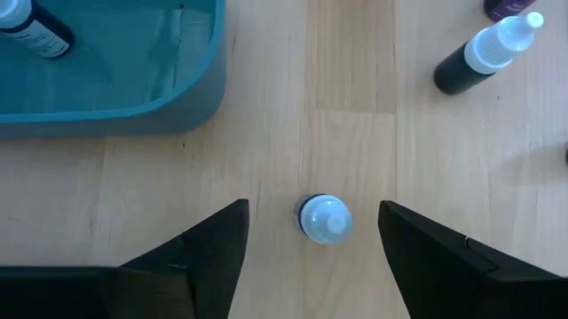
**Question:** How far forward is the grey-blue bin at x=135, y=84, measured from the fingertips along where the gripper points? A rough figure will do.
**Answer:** Approx. 5 cm.

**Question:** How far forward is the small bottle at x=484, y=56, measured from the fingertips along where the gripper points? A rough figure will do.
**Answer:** Approx. 3 cm.

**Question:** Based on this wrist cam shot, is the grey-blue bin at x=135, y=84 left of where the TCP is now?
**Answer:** Yes.

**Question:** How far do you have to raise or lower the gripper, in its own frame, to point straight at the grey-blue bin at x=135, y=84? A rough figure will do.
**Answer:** Up: 4 cm.

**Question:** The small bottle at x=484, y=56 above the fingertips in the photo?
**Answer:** Yes.

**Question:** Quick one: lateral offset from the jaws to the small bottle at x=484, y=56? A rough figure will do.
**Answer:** Right: 7 cm.

